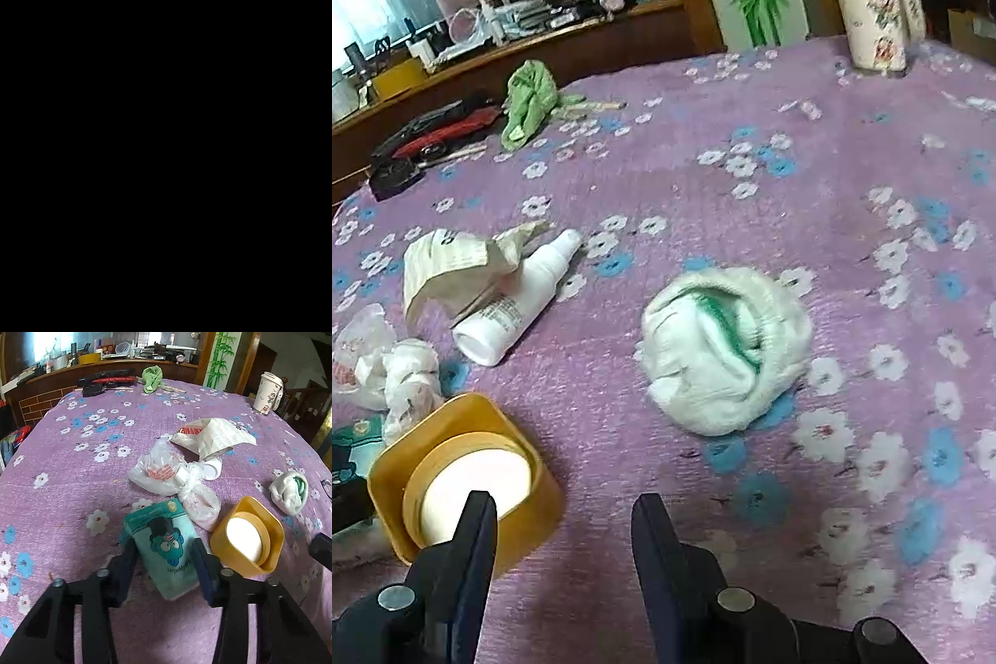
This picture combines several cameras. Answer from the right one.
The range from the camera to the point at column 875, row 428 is 178 millimetres.
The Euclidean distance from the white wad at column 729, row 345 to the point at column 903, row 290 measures 115 millimetres.
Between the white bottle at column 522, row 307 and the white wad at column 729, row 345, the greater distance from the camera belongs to the white bottle.
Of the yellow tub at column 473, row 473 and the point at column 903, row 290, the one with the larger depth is the point at column 903, row 290.
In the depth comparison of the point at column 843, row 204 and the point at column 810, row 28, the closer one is the point at column 843, row 204.
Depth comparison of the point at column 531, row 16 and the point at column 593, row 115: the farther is the point at column 531, row 16.
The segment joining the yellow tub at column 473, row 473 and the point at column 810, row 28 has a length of 1037 millimetres.
